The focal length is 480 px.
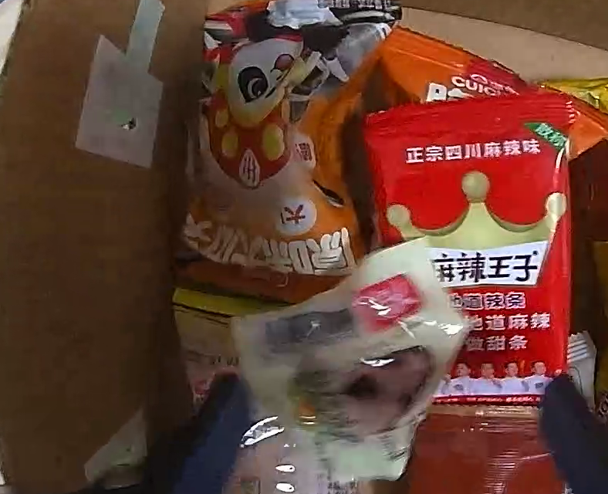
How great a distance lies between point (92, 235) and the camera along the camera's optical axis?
121mm

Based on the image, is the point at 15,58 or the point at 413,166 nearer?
the point at 15,58

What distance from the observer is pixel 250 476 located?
0.141m

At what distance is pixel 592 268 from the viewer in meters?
0.157

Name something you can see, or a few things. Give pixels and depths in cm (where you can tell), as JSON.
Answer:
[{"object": "orange panda bag", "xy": [273, 138], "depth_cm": 13.6}, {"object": "red crown-print packet", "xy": [473, 236], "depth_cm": 12.8}, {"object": "pale clear-wrapped snack", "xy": [349, 369]}, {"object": "open cardboard box", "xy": [79, 268], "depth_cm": 11.5}]

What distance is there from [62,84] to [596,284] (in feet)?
0.616

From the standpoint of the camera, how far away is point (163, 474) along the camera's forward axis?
77 millimetres

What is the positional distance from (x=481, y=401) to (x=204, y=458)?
3.77 inches

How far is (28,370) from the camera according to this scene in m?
0.095

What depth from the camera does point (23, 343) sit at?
93 millimetres

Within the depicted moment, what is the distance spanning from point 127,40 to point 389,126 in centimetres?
7.9

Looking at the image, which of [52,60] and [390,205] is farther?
[390,205]

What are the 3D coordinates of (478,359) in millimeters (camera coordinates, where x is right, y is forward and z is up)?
(54, 137, -35)

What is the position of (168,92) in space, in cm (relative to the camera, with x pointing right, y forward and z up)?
(-4.7, 15.0, 5.1)

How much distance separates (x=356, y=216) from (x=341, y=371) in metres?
0.047

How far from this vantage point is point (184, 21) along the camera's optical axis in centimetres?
14.8

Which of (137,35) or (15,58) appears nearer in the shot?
(15,58)

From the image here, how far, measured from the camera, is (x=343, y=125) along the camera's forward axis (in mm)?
137
